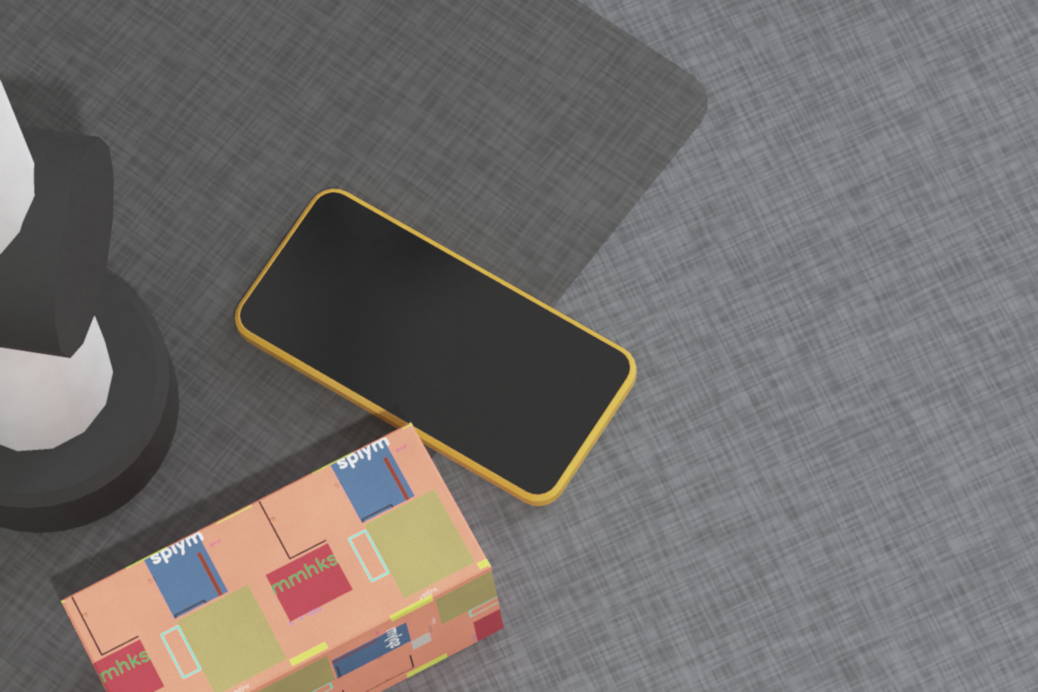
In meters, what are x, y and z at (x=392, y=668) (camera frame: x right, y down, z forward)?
(-0.045, 0.115, 1.591)

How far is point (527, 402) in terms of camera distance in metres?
1.64

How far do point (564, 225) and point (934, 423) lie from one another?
0.16 metres

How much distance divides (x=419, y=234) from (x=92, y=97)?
14.2cm

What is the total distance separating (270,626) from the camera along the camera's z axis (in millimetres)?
1546

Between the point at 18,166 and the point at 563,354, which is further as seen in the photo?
the point at 563,354

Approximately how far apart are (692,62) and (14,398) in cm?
30.2

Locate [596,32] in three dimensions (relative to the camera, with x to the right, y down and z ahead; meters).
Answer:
(0.030, -0.120, 1.700)

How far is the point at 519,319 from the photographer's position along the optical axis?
5.409 feet

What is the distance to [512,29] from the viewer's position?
1.70 m

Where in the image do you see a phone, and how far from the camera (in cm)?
(436, 346), 164.7 cm

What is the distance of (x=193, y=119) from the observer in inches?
66.80

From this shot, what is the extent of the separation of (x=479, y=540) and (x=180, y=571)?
0.13 metres

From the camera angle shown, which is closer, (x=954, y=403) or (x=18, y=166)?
(x=18, y=166)

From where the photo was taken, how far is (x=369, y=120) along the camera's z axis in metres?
1.69

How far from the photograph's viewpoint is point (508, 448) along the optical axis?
1.63 meters

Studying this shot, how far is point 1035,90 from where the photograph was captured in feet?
5.51
